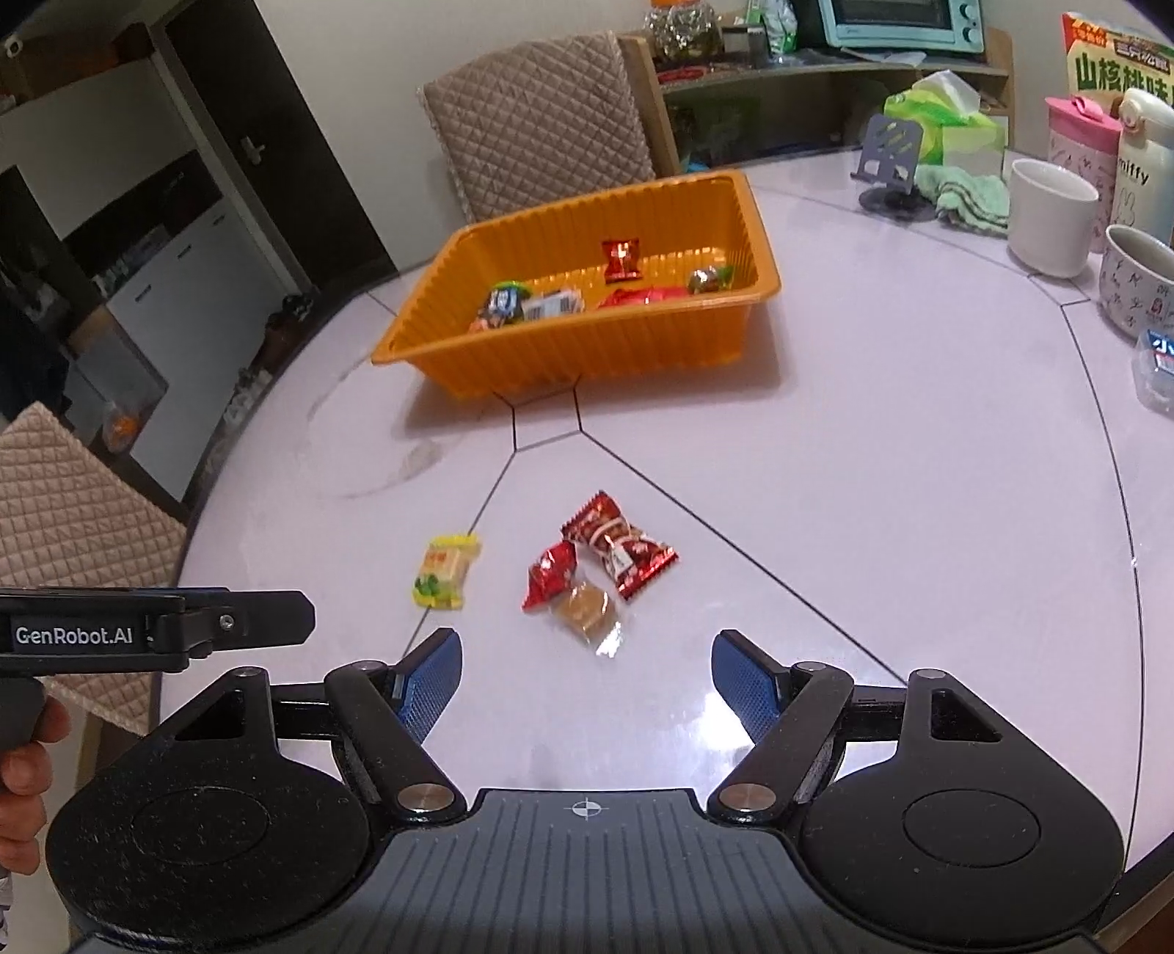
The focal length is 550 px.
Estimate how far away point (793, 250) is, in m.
0.414
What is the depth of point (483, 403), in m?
0.397
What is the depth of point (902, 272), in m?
0.359
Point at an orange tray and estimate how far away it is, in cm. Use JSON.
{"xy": [588, 360], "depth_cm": 35.7}
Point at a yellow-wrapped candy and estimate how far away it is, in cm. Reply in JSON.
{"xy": [446, 571], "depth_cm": 29.5}
